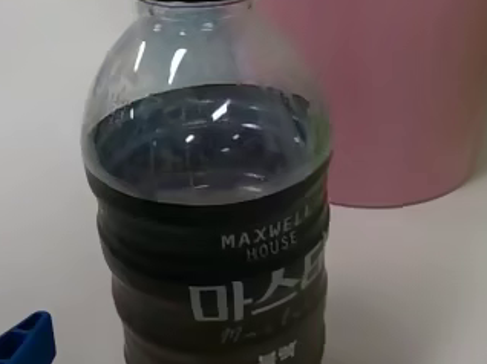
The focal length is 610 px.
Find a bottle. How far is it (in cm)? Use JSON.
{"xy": [207, 164], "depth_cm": 14.0}
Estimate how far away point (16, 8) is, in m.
0.669
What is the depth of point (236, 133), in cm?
14.2
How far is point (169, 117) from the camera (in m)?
0.140
